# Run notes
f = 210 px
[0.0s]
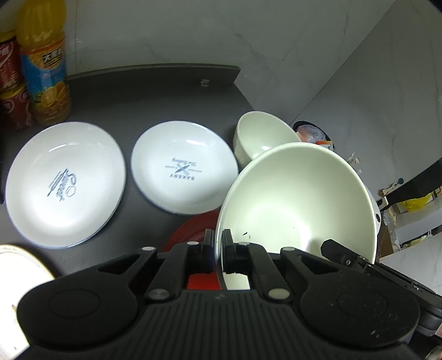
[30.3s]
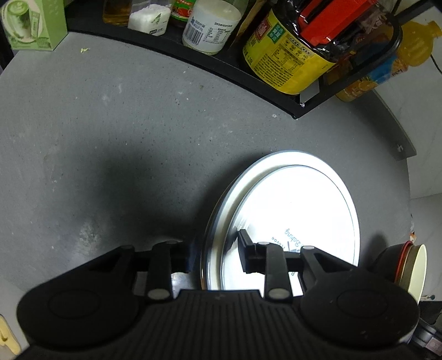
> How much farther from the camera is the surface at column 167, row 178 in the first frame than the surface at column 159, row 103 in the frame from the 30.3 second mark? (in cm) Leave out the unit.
12.5
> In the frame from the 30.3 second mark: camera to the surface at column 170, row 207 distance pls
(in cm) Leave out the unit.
17.8
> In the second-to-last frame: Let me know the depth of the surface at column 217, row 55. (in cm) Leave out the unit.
43.3
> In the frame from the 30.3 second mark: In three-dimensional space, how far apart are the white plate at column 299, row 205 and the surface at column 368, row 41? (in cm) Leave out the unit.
32.3
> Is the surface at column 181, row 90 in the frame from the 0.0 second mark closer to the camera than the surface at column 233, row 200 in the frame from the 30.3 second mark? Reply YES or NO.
NO
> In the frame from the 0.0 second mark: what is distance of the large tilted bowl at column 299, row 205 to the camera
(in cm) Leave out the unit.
19.3
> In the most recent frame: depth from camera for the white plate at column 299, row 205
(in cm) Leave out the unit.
17.9
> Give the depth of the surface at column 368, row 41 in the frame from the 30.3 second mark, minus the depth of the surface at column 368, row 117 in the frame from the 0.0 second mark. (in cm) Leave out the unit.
-45.4
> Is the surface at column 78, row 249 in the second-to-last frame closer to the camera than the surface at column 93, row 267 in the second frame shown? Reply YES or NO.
NO
